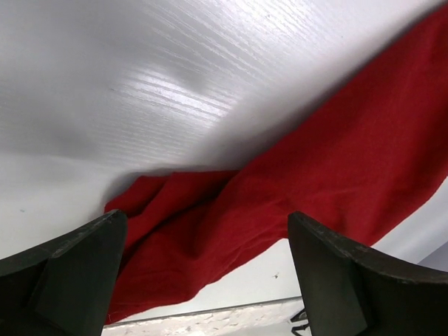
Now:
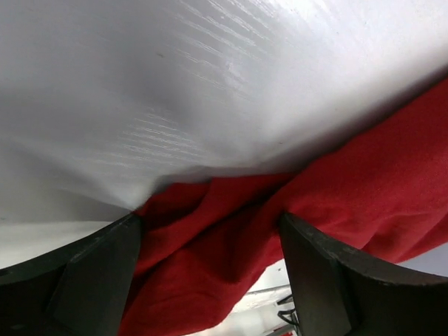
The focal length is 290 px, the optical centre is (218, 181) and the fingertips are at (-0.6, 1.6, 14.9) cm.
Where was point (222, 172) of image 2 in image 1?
[181, 169]
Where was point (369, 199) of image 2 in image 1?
[296, 179]
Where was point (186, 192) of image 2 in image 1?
[151, 184]
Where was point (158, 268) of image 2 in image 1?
[138, 248]
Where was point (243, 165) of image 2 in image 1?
[199, 162]
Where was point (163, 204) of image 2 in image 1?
[133, 196]
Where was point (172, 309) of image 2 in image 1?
[150, 281]
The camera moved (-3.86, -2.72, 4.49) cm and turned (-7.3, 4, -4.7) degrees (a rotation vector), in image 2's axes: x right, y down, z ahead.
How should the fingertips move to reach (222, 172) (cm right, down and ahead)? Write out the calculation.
In image 1: (181, 169)
Lens distortion: small
Without the rotation = (181, 169) rotated by (7.3, -4, 4.7) degrees = (162, 127)
Parallax in x = 162 − 222 = -60 px
Pixels from centre = 162 − 218 = -56 px
Depth = (focal length × move right − pixels from centre × move ahead) ÷ parallax = (290 × (-3.86) − (-56) × 4.49) ÷ (-60) = (-1119.4 − (-251.44)) ÷ (-60) = -867.96 ÷ (-60) = 14.5 cm
Right of the camera = (x − centre x) × depth ÷ focal length = (222 − 218) × 14.5 ÷ 290 = 0.2 cm
Down from the camera = (y − centre y) × depth ÷ focal length = (172 − 181) × 14.5 ÷ 290 = -0.5 cm
From the fingertips = (right, down, depth) − fingertips = (0.2, -0.5, 14.5) − (-0.6, 1.6, 14.9) = (0.8, -2.1, -0.4) cm
Between the fingers? maybe
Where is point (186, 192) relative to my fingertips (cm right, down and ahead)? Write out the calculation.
In image 1: (151, 184)
Lens distortion: small
Without the rotation = (151, 184) rotated by (7.3, -4, 4.7) degrees = (130, 140)
Parallax in x = 130 − 186 = -56 px
Pixels from centre = 130 − 218 = -88 px
Depth = (focal length × move right − pixels from centre × move ahead) ÷ parallax = (290 × (-3.86) − (-88) × 4.49) ÷ (-56) = (-1119.4 − (-395.12)) ÷ (-56) = -724.28 ÷ (-56) = 12.9 cm
Right of the camera = (x − centre x) × depth ÷ focal length = (186 − 218) × 12.9 ÷ 290 = -1.4 cm
Down from the camera = (y − centre y) × depth ÷ focal length = (192 − 181) × 12.9 ÷ 290 = 0.5 cm
From the fingertips = (right, down, depth) − fingertips = (-1.4, 0.5, 12.9) − (-0.6, 1.6, 14.9) = (-0.8, -1.1, -2.0) cm
Between the fingers? no
